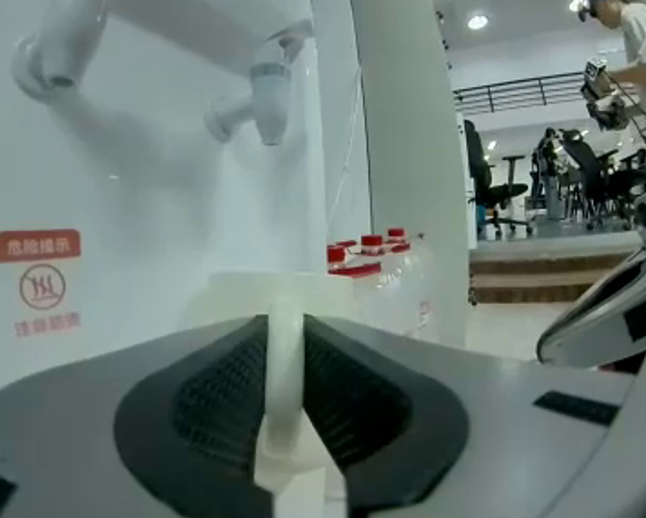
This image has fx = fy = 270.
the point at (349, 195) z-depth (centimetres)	128.2
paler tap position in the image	(267, 97)
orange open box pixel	can't see any orange open box
